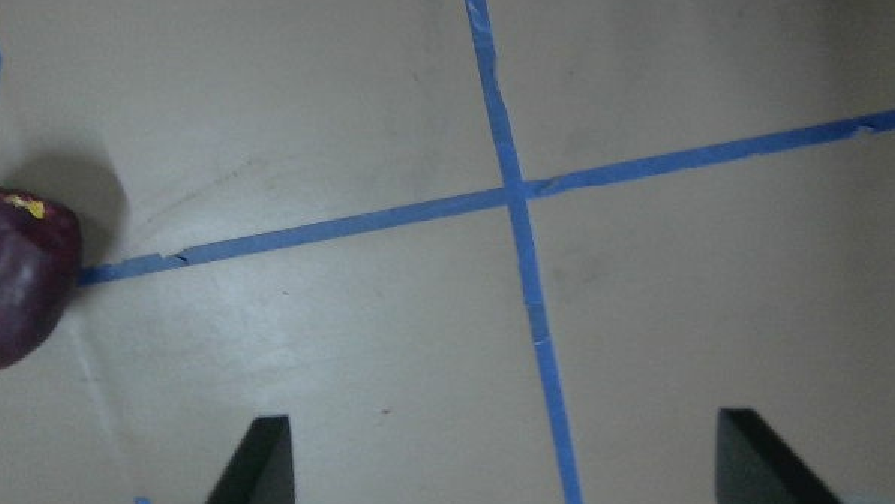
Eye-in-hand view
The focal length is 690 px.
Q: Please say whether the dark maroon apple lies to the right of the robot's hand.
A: no
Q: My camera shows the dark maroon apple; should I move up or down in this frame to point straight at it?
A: up
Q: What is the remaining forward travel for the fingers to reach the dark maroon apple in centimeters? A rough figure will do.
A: 16 cm
